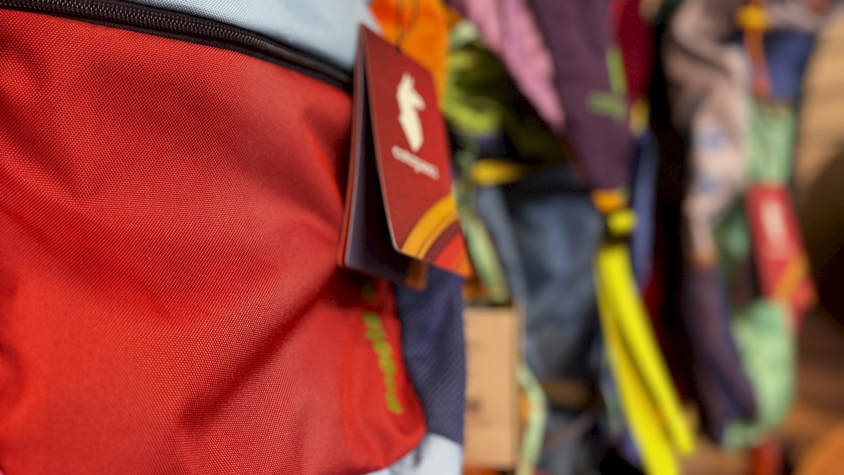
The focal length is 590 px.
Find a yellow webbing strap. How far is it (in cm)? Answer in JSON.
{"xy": [638, 350], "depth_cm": 43.3}
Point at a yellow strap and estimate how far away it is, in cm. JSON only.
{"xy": [641, 339], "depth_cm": 43.2}
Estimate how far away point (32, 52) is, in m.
0.210
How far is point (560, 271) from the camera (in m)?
0.454
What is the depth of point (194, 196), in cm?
23.2
